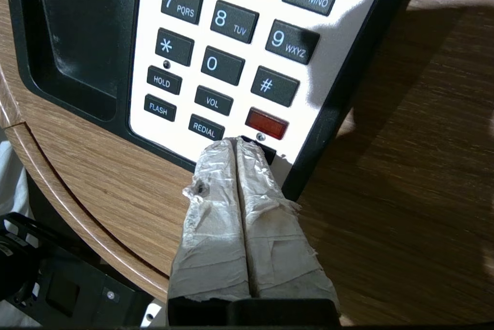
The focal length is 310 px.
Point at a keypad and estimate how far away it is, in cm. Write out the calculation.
Position in the image: (234, 20)
Opposite edges: (214, 14), (254, 28)
Span in the image = √((254 - 214)² + (28 - 14)²) = 42 px
True span ≈ 1.4 cm
Distance from the camera = focal length × true span / span in the image = 310 × 1.4 / 42 = 10.3 cm
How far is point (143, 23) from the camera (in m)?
0.111
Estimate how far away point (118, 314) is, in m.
0.430
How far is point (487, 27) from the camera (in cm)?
10.1
